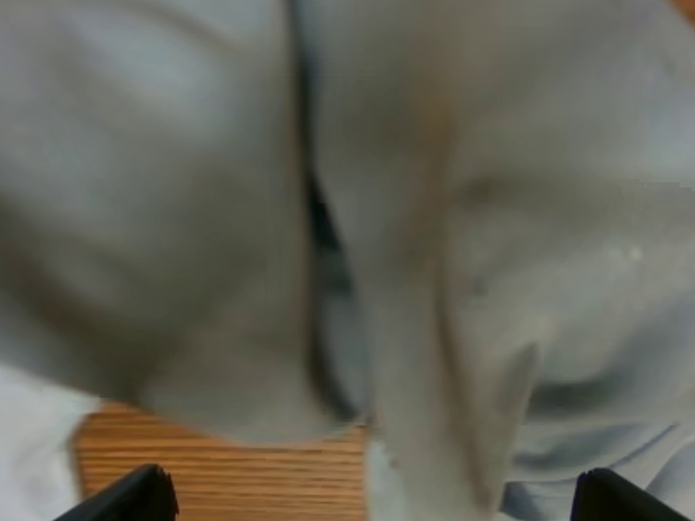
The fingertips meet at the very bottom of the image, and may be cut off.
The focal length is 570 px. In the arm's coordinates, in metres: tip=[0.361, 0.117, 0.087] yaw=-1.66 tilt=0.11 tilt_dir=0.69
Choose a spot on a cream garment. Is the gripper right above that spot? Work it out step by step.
Cream garment: at (607, 290)
Where the gripper would land: (396, 294)
Gap right in the picture ≈ 0.067 m
Gap up in the picture ≈ 0.004 m
Picture right, in the arm's axes = (cos(yaw), sin(yaw)) = (cos(-1.66), sin(-1.66)) = (-0.089, -0.996)
Picture up, in the arm's axes = (-sin(yaw), cos(yaw)) = (0.996, -0.089)
Move = gap right × picture right + gap up × picture up = 0.067 × (-0.089, -0.996) + 0.004 × (0.996, -0.089) = (-0.002, -0.067) m
Goal = tip + move = (0.361, 0.117) + (-0.002, -0.067) = (0.359, 0.050) m
Length of the move = √((-0.002)² + (-0.067)²) = 0.067 m
Lined up (within 0.02 m)? 0.067 ≥ 0.02, so no
